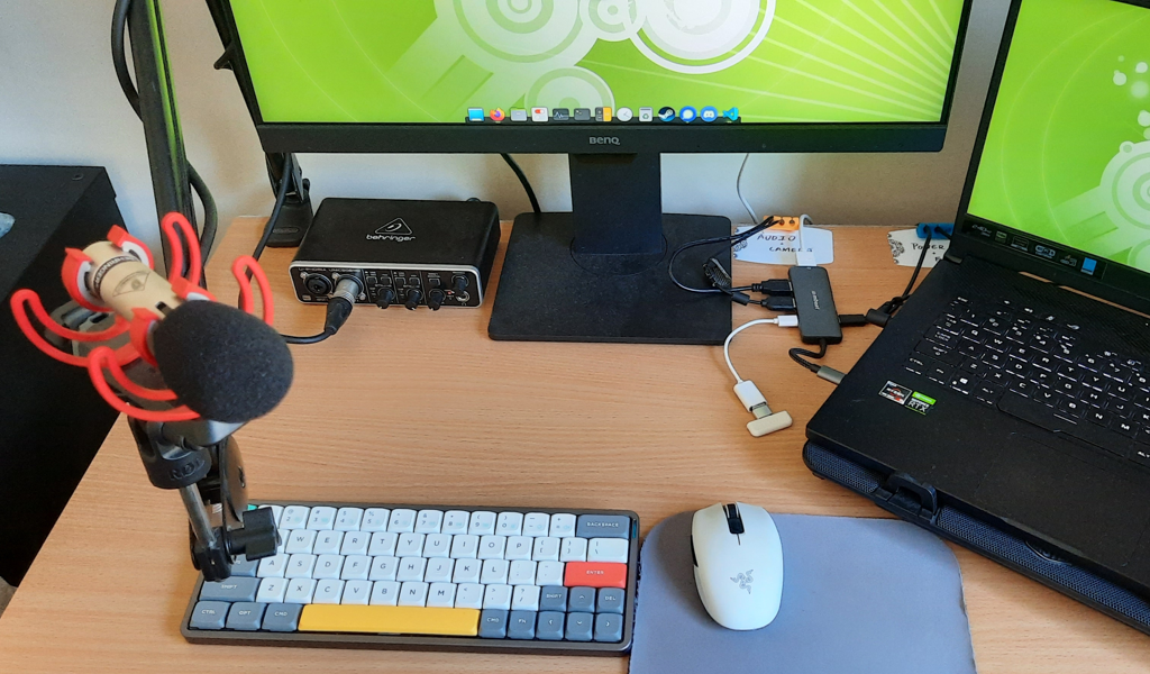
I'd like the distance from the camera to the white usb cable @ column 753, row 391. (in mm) The camera is 973 mm from the white usb cable @ column 753, row 391.
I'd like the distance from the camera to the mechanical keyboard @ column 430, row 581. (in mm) The camera is 835 mm from the mechanical keyboard @ column 430, row 581.
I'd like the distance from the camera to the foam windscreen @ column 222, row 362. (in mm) The camera is 545 mm from the foam windscreen @ column 222, row 362.
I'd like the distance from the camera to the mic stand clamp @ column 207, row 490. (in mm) The camera is 707 mm from the mic stand clamp @ column 207, row 490.
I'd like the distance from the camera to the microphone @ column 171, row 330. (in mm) The camera is 553 mm from the microphone @ column 171, row 330.
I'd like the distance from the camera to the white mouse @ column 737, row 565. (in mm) The camera is 807 mm from the white mouse @ column 737, row 565.
